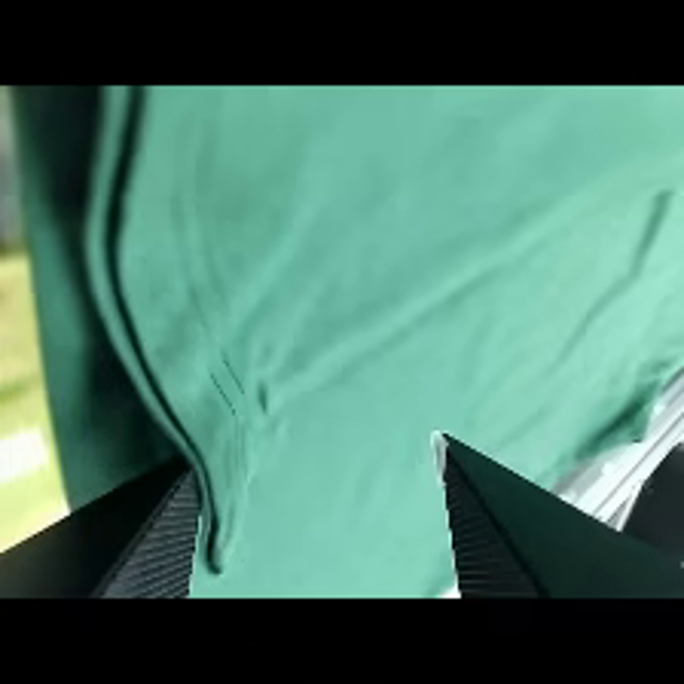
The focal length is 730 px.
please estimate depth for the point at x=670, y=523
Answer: 78.3 centimeters
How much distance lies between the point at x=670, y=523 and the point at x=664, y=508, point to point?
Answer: 1.7 centimeters
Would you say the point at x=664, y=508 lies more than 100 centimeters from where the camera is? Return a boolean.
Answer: false
